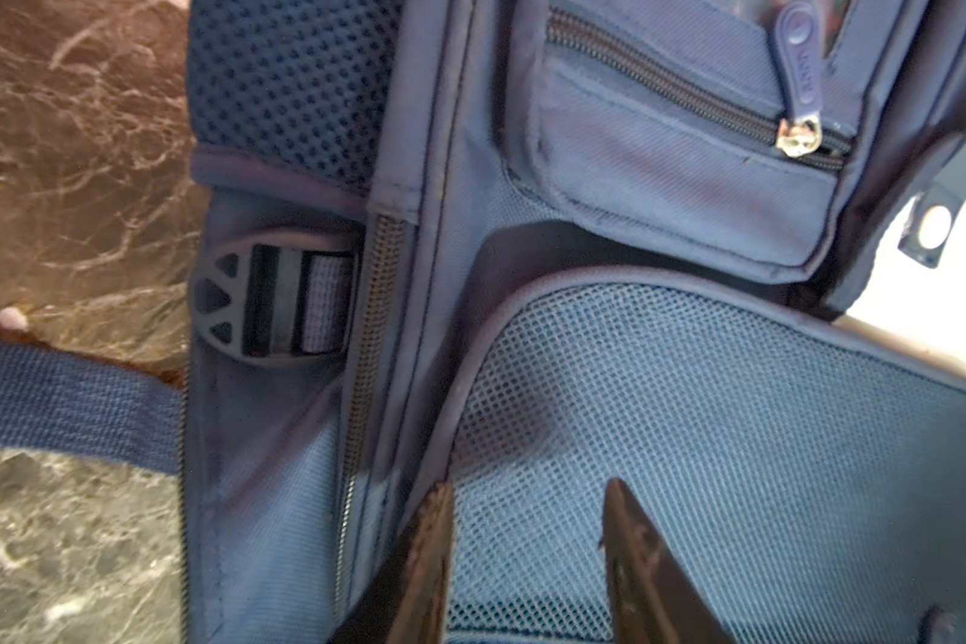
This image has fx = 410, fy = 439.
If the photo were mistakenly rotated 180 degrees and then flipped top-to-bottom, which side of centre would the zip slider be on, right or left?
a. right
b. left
b. left
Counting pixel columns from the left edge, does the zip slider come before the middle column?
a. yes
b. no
b. no
